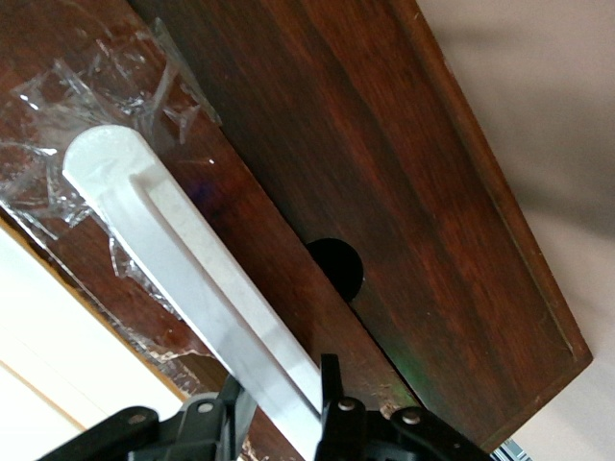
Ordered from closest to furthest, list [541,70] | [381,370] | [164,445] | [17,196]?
[164,445], [17,196], [541,70], [381,370]

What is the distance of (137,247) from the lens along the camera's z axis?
0.390 feet

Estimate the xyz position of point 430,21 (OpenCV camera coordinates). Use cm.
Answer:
(6.2, -10.9, 18.9)

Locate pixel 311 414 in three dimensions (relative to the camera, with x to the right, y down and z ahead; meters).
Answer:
(0.001, 0.071, 0.147)

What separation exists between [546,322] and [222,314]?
0.227 metres

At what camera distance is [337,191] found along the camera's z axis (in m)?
0.191

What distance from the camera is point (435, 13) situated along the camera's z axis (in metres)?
0.184

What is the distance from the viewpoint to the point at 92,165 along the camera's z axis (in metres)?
0.119

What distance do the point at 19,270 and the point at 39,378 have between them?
53mm

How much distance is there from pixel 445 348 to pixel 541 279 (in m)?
0.080

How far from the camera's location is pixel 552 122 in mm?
171

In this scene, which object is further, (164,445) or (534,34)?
(534,34)

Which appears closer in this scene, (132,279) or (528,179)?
(132,279)

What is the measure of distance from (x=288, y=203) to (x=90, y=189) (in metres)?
0.090

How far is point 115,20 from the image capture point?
5.23 inches

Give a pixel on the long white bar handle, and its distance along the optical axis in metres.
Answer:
(182, 270), 0.122 metres

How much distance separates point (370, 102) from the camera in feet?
0.611

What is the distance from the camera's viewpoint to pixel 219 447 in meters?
0.089
